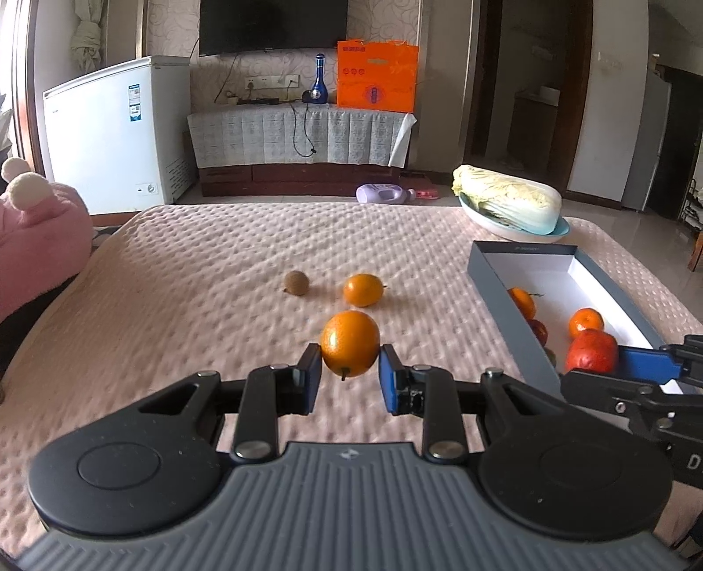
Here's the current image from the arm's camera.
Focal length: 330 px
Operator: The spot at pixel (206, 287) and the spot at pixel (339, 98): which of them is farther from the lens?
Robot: spot at pixel (339, 98)
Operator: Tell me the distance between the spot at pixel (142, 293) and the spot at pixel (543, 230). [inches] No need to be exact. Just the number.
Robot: 22
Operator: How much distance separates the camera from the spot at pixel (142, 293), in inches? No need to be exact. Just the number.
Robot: 12
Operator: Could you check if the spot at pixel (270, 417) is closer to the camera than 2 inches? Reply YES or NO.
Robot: NO
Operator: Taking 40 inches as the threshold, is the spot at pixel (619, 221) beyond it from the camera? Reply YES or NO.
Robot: YES
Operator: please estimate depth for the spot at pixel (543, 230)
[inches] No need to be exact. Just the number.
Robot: 18
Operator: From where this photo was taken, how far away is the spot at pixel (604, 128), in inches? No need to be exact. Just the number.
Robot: 76
